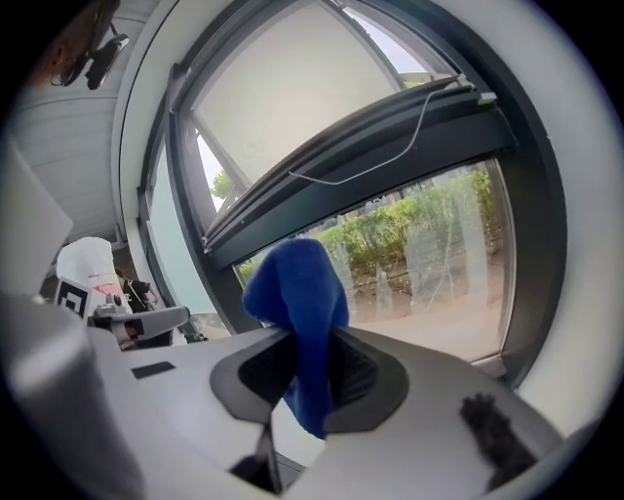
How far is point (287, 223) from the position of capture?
0.984 ft

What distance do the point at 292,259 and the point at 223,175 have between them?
30.78 inches

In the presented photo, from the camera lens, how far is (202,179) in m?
0.52

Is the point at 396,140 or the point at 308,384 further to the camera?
the point at 396,140

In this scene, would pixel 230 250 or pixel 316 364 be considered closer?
pixel 316 364

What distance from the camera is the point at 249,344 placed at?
6.9cm

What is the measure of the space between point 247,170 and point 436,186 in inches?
26.74

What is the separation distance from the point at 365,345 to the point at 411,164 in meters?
0.24

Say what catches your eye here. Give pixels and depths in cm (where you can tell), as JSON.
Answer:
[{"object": "cloth", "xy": [299, 302], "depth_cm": 9.3}, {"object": "window glass", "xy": [428, 254]}]

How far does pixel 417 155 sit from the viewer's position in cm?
16.9

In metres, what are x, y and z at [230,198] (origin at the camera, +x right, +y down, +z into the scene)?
(-0.400, -0.247, 0.625)

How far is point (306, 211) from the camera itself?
274 mm

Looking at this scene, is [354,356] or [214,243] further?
[214,243]

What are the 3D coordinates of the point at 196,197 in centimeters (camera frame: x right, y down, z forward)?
(-46.0, -20.5, 46.5)

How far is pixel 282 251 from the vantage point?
0.346 feet

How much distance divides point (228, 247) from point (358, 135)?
0.43m

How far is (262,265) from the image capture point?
107 millimetres

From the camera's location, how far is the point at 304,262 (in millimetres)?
102
